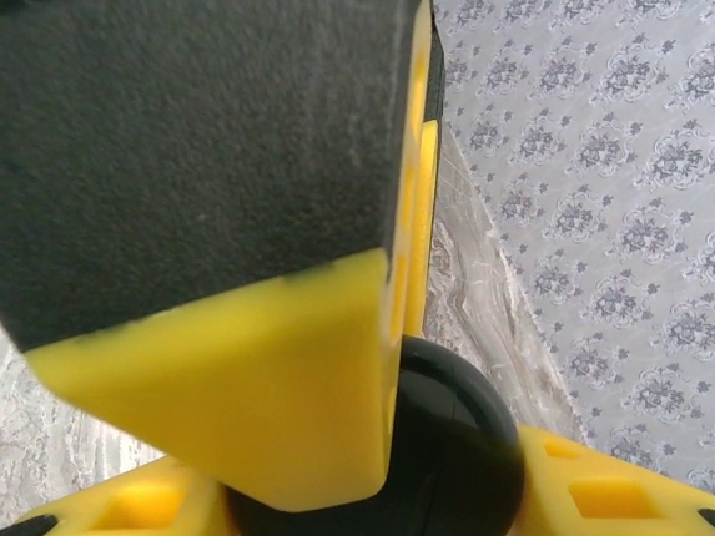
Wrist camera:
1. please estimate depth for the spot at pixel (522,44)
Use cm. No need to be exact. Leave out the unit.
65
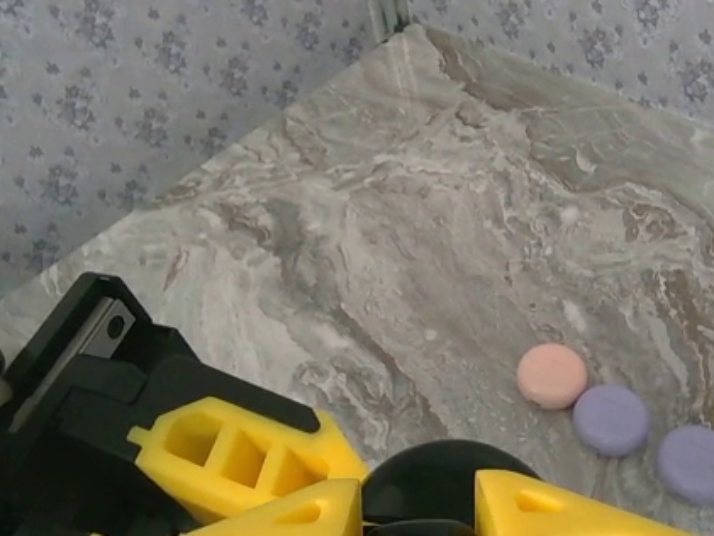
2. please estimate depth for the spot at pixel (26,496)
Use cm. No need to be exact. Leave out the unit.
14
